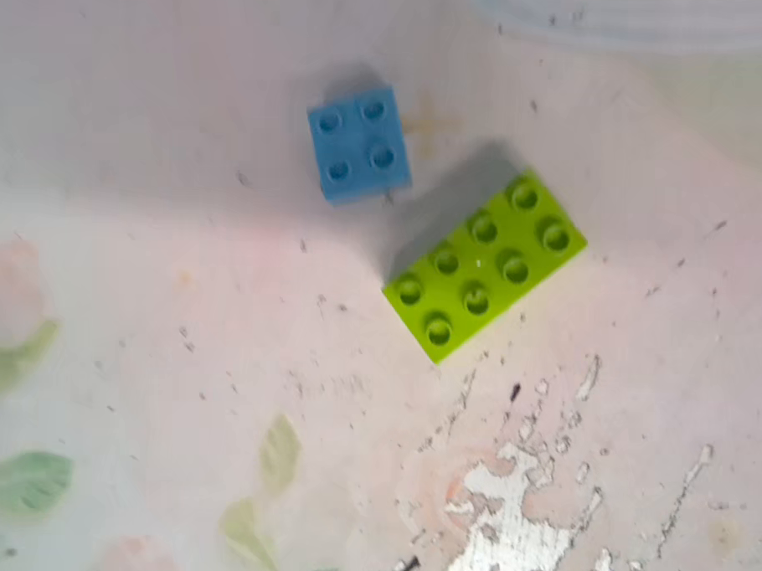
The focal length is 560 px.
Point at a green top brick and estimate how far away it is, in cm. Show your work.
Position in the image: (519, 239)
Endpoints: (407, 327), (560, 206)
Size in pixels = √((560 - 407)² + (327 - 206)²) = 195 px
True size ≈ 6.7 cm
Distance = focal length · true size / size in pixels = 560 · 6.7 / 195 = 19.2 cm
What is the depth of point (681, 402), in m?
0.204
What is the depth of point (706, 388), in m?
0.202
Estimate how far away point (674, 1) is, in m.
0.204
